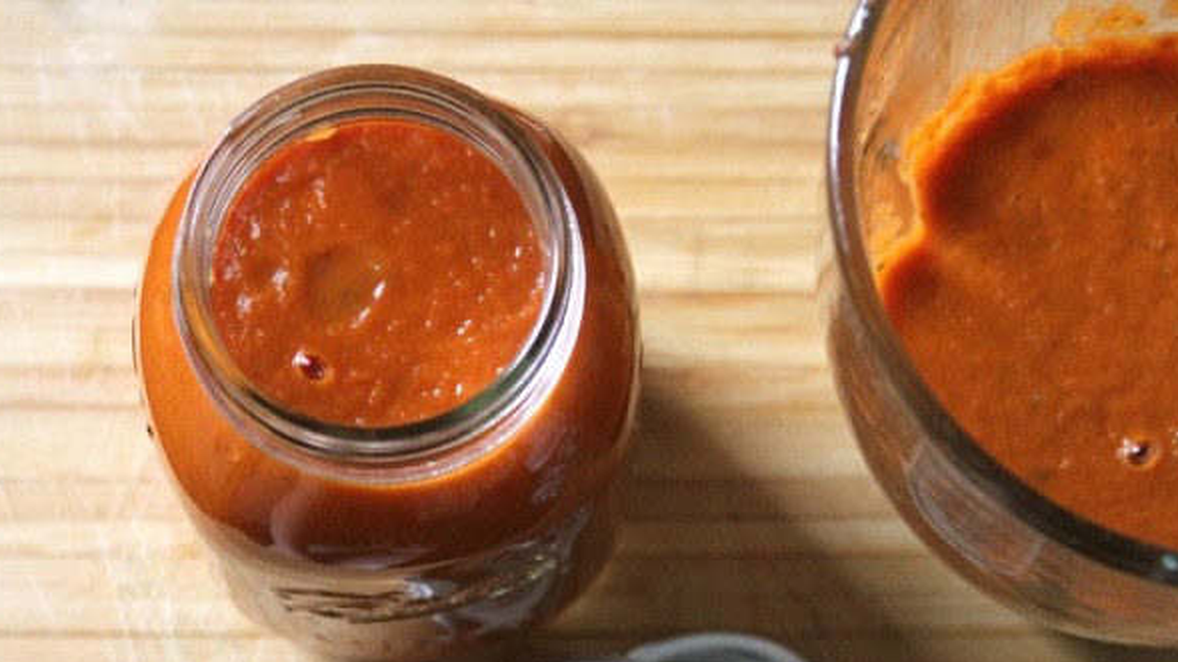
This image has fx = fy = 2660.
What's the distance to the mason jar filled with red sauce at (393, 363) from the camera position? (in metres) Roughly is fine. Leave out the unit. -> 0.47
Depth of the jar rim at (349, 109) from the viewer? (in metres) Roughly is fine. Leave out the unit. -> 0.48
What's the distance from my viewpoint to pixel (37, 55)? (in metres) Roughly is fine. Leave out the unit. -> 0.57
Estimate how far from the lens pixel (41, 495) is. (in metres) Roughly is fine. Leave out the unit. -> 0.55
Please tell me the depth of pixel (1143, 241) as seen from the camera. (in metres) Roughly is fine. Leave out the unit. -> 0.51
Guess how far pixel (359, 155) is from the lens. (in metres) Roughly is fine. Leave out the unit. -> 0.48
